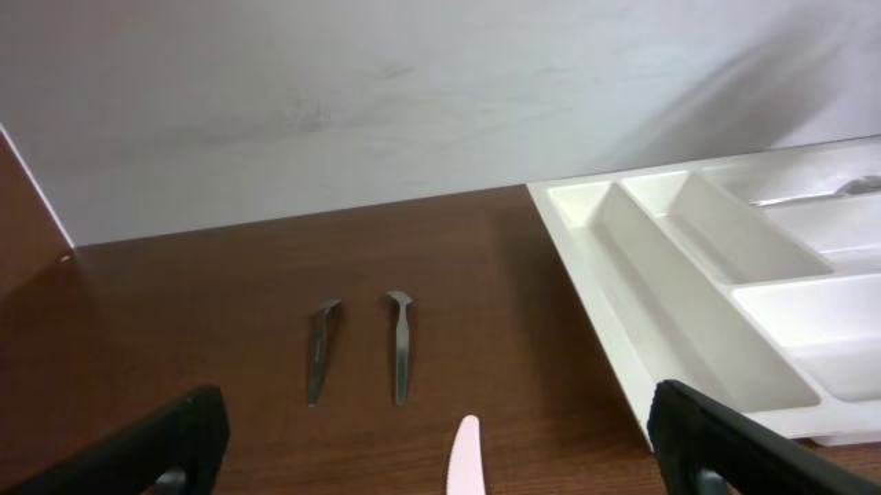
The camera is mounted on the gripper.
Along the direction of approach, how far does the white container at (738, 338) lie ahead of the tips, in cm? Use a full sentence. The fingertips would draw level with the white container at (738, 338) after a forward move of 16.0 cm.
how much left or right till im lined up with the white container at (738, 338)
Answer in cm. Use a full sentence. Laterally, the white container at (738, 338) lies away from the gripper tips by 19.0 cm right.
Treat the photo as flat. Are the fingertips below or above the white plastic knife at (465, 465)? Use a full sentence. The fingertips appear above the white plastic knife at (465, 465) in the photo.
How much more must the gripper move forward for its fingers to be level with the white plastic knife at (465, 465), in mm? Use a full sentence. The approach-axis offset between the TCP and the white plastic knife at (465, 465) is 112 mm.
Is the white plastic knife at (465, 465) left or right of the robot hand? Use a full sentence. To line up with the white plastic knife at (465, 465), the gripper must shift right.
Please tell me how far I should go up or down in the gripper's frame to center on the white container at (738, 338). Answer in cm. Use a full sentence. The TCP, moving up or down in gripper coordinates to center on the white container at (738, 338), needs to go 10.5 cm down.
